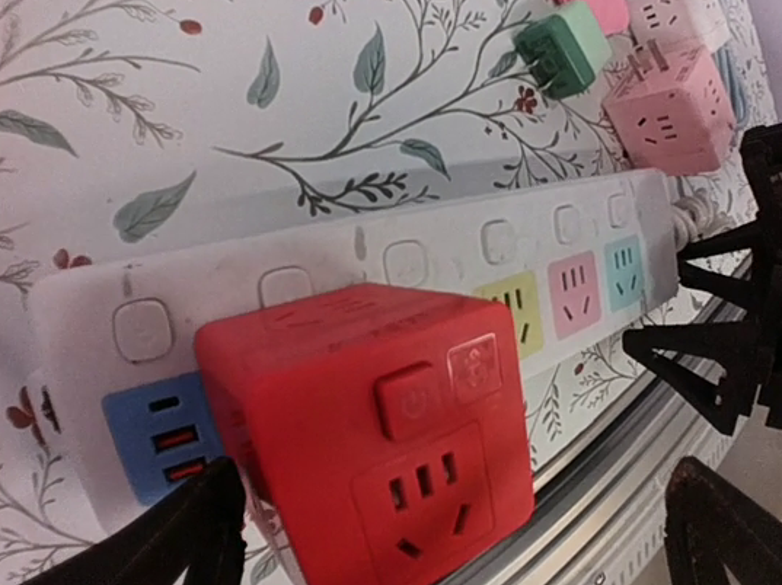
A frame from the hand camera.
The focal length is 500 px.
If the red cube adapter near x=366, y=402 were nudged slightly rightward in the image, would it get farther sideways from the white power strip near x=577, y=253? no
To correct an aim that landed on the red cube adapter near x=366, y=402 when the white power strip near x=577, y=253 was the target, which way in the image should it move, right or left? right
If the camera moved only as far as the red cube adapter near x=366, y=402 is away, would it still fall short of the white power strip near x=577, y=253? yes
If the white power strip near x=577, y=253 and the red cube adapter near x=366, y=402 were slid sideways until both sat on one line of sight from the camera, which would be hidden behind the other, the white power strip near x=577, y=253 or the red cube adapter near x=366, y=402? the white power strip
